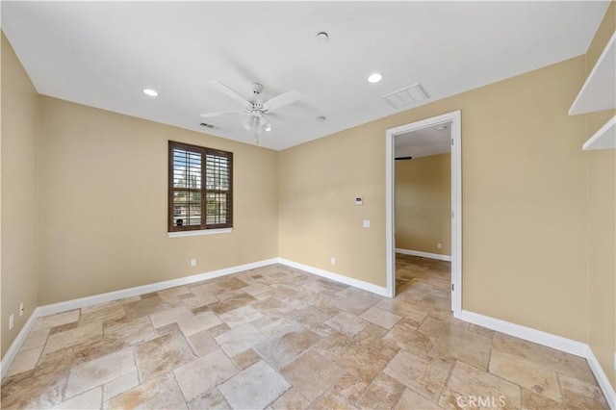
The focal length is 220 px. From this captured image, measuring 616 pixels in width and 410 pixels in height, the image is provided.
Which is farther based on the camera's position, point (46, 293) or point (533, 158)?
point (46, 293)

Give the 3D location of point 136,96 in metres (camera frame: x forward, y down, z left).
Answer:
(2.90, -1.41, 2.24)

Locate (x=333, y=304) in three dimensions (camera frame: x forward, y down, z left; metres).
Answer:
(3.20, 1.43, -0.37)

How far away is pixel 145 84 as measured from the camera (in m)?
2.62

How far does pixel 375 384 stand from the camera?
1770mm

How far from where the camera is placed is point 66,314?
9.51 feet

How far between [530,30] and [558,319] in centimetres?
265

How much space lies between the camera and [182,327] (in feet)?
8.52

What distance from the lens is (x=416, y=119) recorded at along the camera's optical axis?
3168 mm

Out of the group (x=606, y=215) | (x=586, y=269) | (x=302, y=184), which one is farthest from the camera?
(x=302, y=184)

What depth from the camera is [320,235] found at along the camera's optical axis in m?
4.55

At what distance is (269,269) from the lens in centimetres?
496

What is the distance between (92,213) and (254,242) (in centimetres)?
274

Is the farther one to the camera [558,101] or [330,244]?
[330,244]

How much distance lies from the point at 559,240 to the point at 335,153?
3151mm

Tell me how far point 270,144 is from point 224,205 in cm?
171

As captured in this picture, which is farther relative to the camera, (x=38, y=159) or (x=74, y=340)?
(x=38, y=159)

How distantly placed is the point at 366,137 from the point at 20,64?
165 inches

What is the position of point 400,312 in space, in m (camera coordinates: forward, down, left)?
(2.96, 1.43, -1.24)

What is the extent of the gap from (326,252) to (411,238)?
10.7 ft

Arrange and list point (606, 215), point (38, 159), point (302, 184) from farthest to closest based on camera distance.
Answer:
1. point (302, 184)
2. point (38, 159)
3. point (606, 215)

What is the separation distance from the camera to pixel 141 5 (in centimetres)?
160

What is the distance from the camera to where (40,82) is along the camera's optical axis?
8.52ft
